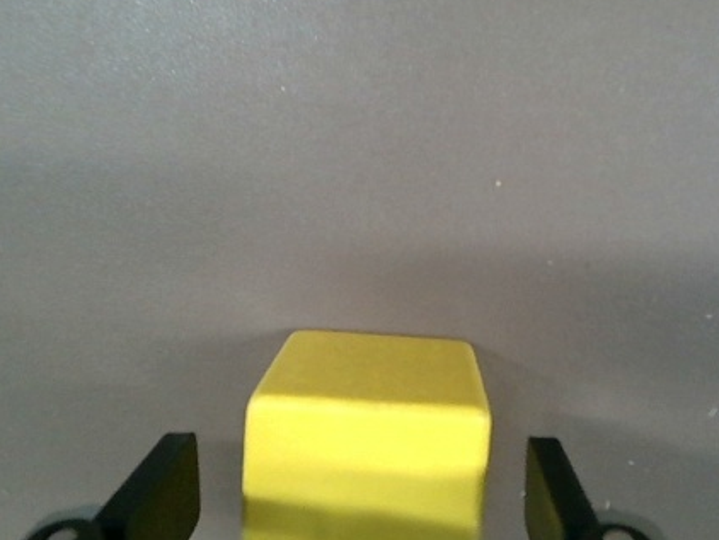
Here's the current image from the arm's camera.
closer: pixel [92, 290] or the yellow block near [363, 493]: The yellow block near [363, 493]
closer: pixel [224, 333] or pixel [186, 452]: Pixel [186, 452]
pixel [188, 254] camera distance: 18 cm
